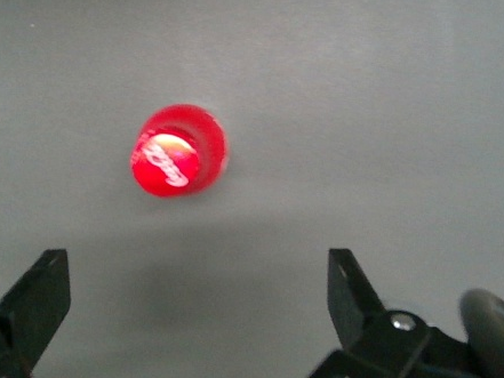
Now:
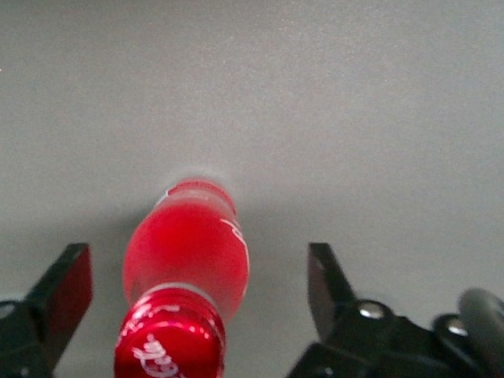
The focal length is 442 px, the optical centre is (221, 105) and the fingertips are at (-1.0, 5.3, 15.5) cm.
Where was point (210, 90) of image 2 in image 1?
[204, 39]
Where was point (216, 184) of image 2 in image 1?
[208, 112]
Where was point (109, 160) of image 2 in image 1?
[120, 96]
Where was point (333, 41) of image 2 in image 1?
out of view
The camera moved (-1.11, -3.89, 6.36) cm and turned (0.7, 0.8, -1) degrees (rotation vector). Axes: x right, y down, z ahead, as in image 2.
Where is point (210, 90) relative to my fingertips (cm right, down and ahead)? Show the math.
Match in image 1: (204, 39)
Lens distortion: small
Corrected for the turn = (204, 39) rotated by (-0.7, -0.8, 1) degrees = (199, 44)
Shift in y = 44 - 90 = -46 px
Pixels from centre = 44 - 105 = -61 px
Depth = (focal length × move down - pixels from centre × move ahead) / shift = (442 × (-3.89) - (-61) × 6.36) / (-46) = (-1719.38 - (-387.96)) / (-46) = -1331.42 / (-46) = 28.9 cm
Right of the camera = (x - centre x) × depth / focal length = (210 - 221) × 28.9 / 442 = -0.7 cm
Down from the camera = (y - centre y) × depth / focal length = (90 - 105) × 28.9 / 442 = -1.0 cm
From the fingertips = (right, down, depth) - fingertips = (-0.7, -1.0, 28.9) - (-1.0, 5.3, 15.5) = (0.3, -6.3, 13.4) cm
Is that point where the fingertips would close? no
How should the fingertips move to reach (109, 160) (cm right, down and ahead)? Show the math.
Match in image 1: (120, 96)
Lens distortion: small
Corrected for the turn = (120, 96) rotated by (-0.7, -0.8, 1) degrees = (114, 100)
Shift in y = 100 - 160 = -60 px
Pixels from centre = 100 - 105 = -5 px
Depth = (focal length × move down - pixels from centre × move ahead) / shift = (442 × (-3.89) - (-5) × 6.36) / (-60) = (-1719.38 - (-31.8)) / (-60) = -1687.58 / (-60) = 28.1 cm
Right of the camera = (x - centre x) × depth / focal length = (109 - 221) × 28.1 / 442 = -7.1 cm
Down from the camera = (y - centre y) × depth / focal length = (160 - 105) × 28.1 / 442 = 3.5 cm
From the fingertips = (right, down, depth) - fingertips = (-7.1, 3.5, 28.1) - (-1.0, 5.3, 15.5) = (-6.1, -1.8, 12.6) cm
Is that point where the fingertips would close? no
